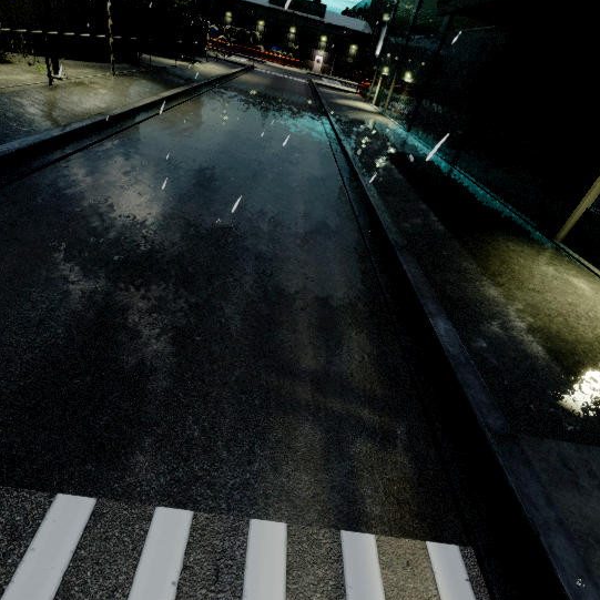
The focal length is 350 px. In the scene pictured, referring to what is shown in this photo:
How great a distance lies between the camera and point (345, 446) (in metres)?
3.34

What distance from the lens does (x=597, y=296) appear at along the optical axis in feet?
25.0

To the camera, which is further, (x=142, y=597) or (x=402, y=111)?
(x=402, y=111)

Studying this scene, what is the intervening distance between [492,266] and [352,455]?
20.7 feet

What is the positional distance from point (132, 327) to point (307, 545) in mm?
2802

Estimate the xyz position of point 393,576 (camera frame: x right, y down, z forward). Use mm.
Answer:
(667, 2001, 2554)

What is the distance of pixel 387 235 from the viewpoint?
732cm

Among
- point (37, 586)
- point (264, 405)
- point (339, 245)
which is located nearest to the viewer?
point (37, 586)

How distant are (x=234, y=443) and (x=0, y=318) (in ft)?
9.25

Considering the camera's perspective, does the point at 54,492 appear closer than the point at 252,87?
Yes

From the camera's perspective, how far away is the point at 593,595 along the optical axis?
2.53 metres

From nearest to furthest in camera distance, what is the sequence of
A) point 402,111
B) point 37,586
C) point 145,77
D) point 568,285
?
point 37,586
point 568,285
point 145,77
point 402,111

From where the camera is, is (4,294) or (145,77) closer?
(4,294)

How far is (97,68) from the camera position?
1738cm

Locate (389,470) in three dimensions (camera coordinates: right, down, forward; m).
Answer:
(0.81, 1.56, 3.25)

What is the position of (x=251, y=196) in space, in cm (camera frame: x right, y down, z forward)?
(-114, -235, 812)

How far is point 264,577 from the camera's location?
7.69ft

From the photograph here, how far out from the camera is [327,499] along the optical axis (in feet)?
9.47

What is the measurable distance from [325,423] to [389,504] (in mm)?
877

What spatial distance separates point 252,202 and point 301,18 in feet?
254

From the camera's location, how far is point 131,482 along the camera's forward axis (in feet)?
8.54

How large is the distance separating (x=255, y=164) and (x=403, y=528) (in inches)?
379

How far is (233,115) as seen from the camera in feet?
51.4
